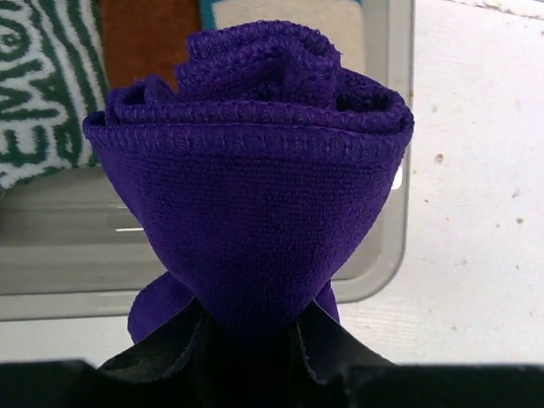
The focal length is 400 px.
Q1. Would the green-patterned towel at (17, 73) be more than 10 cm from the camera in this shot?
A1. Yep.

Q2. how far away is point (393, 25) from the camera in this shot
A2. The depth is 28.6 cm.

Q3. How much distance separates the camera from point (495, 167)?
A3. 37.5 cm or so.

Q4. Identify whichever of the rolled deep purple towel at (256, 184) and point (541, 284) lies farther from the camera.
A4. Point (541, 284), it's more distant.

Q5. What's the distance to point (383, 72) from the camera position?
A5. About 28.5 cm from the camera.

